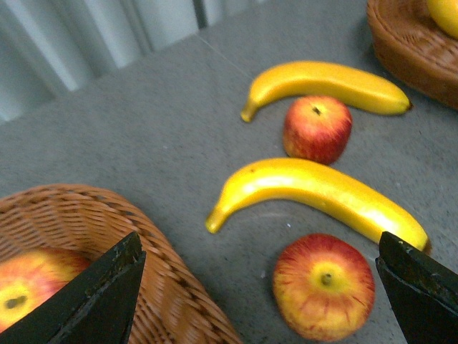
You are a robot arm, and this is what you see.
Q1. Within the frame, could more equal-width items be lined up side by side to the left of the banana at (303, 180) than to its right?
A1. Yes.

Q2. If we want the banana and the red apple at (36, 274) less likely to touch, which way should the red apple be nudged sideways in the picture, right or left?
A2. Left.

